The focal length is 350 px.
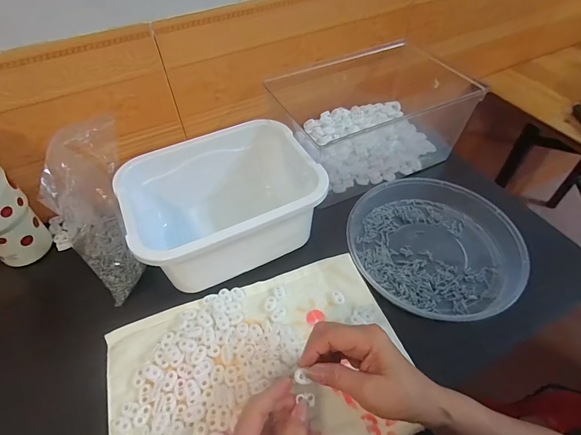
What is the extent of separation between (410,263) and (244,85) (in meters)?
0.39

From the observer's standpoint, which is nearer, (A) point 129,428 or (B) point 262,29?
(A) point 129,428

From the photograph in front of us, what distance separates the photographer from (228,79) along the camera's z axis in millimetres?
565

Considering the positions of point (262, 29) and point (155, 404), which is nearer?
point (155, 404)

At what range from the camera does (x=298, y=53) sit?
60.3 cm

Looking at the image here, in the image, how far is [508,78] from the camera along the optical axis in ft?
2.73

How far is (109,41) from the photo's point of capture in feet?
1.51

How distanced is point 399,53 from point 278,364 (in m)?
0.59

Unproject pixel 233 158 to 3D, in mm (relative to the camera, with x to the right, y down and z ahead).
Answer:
(-90, -94, 556)

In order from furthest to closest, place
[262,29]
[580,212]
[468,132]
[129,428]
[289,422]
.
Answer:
1. [580,212]
2. [468,132]
3. [262,29]
4. [129,428]
5. [289,422]

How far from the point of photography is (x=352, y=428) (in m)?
0.37

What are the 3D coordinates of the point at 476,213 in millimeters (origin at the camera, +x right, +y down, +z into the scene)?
(288, -6, 541)

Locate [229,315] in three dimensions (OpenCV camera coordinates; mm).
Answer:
(-78, 127, 450)

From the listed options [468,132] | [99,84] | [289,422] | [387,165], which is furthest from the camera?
[468,132]

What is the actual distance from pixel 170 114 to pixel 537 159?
1611 mm

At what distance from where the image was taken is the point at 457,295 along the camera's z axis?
465mm

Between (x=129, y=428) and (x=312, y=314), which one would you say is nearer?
(x=129, y=428)

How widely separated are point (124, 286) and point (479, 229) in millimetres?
525

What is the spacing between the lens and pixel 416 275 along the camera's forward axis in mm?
483

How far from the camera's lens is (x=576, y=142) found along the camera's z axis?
2.350 ft

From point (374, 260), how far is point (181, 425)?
312 mm

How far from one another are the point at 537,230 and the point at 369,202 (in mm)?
287

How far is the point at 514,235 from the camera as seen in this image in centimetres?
49.6
